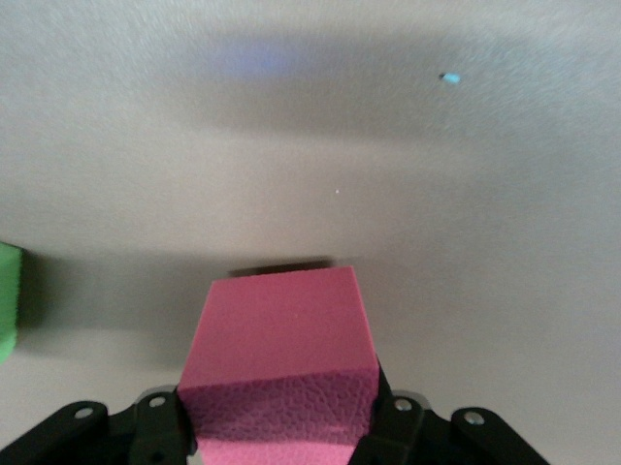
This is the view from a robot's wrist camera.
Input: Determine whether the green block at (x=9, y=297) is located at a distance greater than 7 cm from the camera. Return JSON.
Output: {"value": true}
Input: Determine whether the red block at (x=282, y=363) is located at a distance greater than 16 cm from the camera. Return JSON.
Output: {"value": false}
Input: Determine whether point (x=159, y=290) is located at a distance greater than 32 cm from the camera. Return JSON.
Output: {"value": false}
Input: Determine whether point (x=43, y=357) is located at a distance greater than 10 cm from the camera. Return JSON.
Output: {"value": true}
